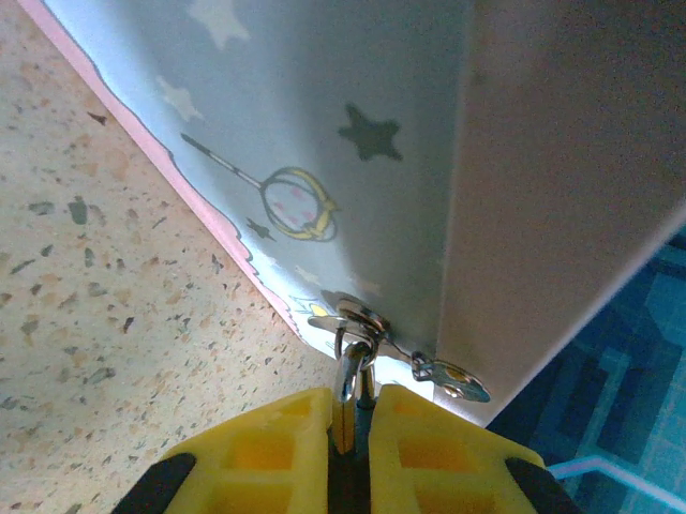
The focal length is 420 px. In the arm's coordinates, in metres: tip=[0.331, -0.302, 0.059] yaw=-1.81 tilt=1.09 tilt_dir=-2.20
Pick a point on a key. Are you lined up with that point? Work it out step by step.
Key: at (450, 375)
Where the gripper would land if lowered vertically: (195, 323)
Gap right in the picture ~ 0.017 m
Gap up in the picture ~ 0.005 m (measured in the arm's xy plane; from this camera angle, the point appears below the landing spot)
Picture right, in the arm's axes = (cos(yaw), sin(yaw)) = (cos(-1.81), sin(-1.81)) = (-0.237, -0.972)
Picture up, in the arm's axes = (-sin(yaw), cos(yaw)) = (0.972, -0.237)
Move = gap right * picture right + gap up * picture up = 0.017 * (-0.237, -0.972) + 0.005 * (0.972, -0.237) = (0.001, -0.018) m
New position = tip + move = (0.331, -0.302) + (0.001, -0.018) = (0.332, -0.320) m
Distance to move = sqrt(0.001**2 + (-0.018)**2) = 0.018 m
Lined up (within 0.02 m)? 0.018 < 0.02, so yes
